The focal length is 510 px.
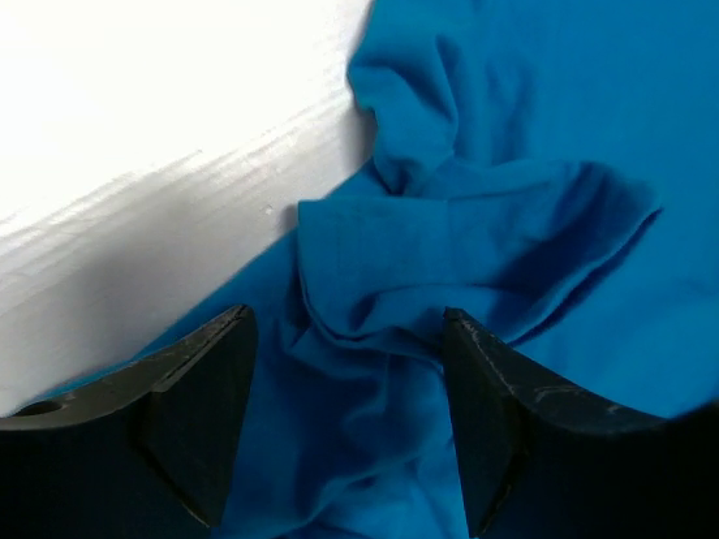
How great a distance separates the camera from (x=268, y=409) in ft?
0.531

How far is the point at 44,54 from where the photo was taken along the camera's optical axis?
0.135 m

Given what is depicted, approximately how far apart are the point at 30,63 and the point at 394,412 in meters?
0.145

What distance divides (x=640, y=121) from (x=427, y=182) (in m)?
0.113

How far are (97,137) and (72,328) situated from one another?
0.180ft

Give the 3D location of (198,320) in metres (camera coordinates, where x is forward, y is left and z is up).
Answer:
(0.157, 0.049, -0.016)

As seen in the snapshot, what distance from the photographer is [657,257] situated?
224 mm

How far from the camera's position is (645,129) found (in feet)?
0.691

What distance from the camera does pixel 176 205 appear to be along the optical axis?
0.499 ft

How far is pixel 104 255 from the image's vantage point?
0.147 metres

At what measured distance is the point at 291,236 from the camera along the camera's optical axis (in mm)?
164

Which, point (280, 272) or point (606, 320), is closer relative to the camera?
point (280, 272)

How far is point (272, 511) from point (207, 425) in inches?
2.42

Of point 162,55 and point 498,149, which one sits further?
point 498,149

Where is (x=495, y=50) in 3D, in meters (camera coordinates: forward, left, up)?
(0.177, -0.048, 0.077)

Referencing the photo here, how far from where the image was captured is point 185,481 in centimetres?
9.4

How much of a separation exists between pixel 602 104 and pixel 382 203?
0.359 ft

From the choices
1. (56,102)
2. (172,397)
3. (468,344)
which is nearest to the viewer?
(172,397)

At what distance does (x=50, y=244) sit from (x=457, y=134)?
123 millimetres

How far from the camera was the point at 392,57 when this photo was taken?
154 mm

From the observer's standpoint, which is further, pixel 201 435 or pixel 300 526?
pixel 300 526

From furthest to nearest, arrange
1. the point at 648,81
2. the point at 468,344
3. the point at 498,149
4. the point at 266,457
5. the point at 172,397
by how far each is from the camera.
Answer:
the point at 648,81 → the point at 498,149 → the point at 266,457 → the point at 468,344 → the point at 172,397

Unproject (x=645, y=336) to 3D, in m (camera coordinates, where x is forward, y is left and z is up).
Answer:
(0.227, -0.128, -0.030)
